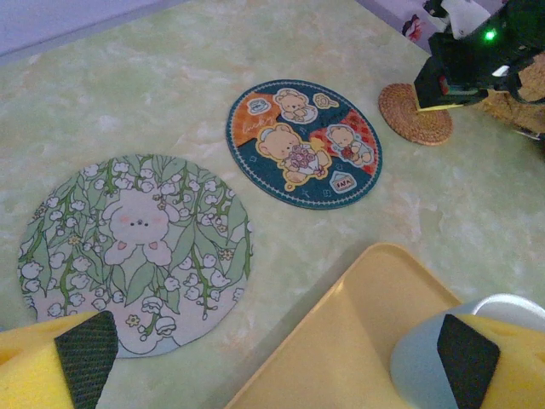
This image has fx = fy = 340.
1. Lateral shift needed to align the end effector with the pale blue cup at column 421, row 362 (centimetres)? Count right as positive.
9.9
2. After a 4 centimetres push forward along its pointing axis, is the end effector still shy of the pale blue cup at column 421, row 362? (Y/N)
Y
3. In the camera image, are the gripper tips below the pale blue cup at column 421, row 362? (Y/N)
N
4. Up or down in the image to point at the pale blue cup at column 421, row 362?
down
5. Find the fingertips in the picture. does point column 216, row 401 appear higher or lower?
lower
